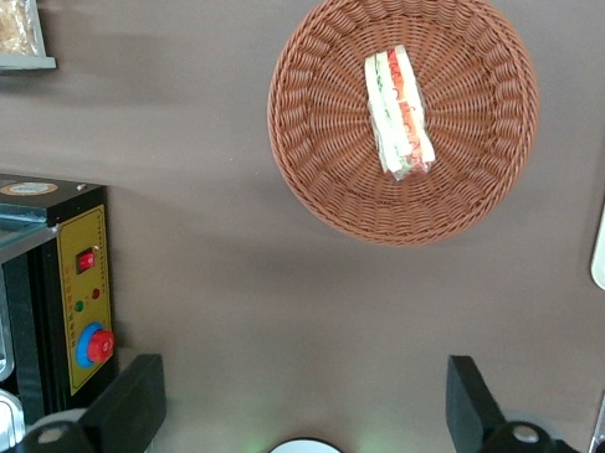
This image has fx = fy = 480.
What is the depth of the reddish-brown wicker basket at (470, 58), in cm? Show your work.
Real size ≈ 29.0 cm
Edge pixels: (268, 109), (537, 109)
Size in pixels = 537 - 268 = 269 px
Depth = focal length × real size / size in pixels = 480 × 29.0 / 269 = 51.7 cm
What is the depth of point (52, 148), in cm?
63.6
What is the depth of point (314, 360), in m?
0.69
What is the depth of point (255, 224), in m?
0.64
